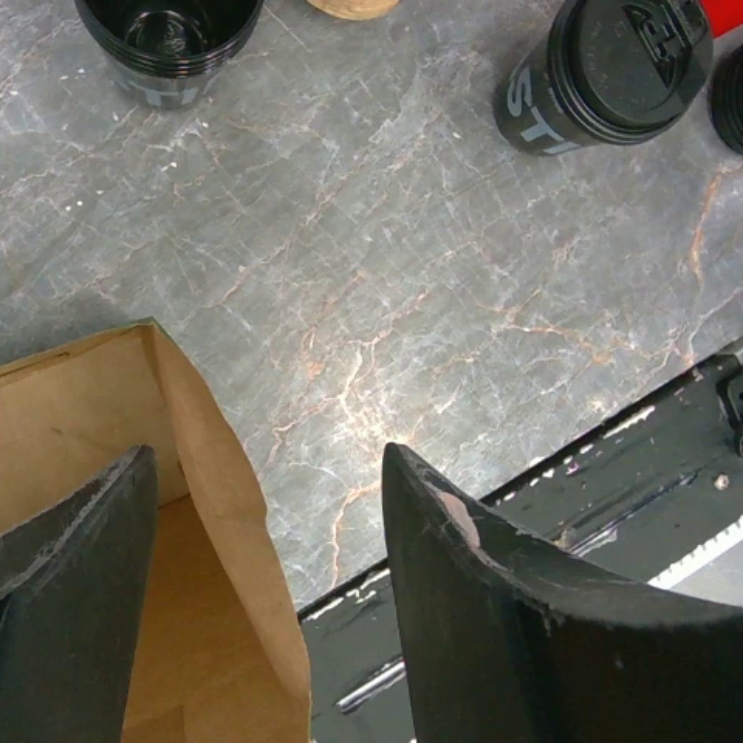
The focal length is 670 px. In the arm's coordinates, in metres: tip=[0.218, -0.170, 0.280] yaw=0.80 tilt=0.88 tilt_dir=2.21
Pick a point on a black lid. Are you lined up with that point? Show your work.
Black lid: at (640, 39)
Where the gripper would land, going straight down: (260, 452)
Gap right in the picture ≈ 0.230 m
Gap up in the picture ≈ 0.188 m
Picture right, in the arm's axes = (cos(yaw), sin(yaw)) = (cos(0.80), sin(0.80)) = (0.697, 0.717)
Picture up, in the arm's axes = (-sin(yaw), cos(yaw)) = (-0.717, 0.697)
Move = gap right * picture right + gap up * picture up = 0.230 * (0.697, 0.717) + 0.188 * (-0.717, 0.697) = (0.026, 0.296) m
Target = tip + move = (0.218, -0.170) + (0.026, 0.296) = (0.244, 0.126) m
Distance to move = sqrt(0.026^2 + 0.296^2) = 0.297 m
Lined up (within 0.02 m)? 0.297 >= 0.02, so no
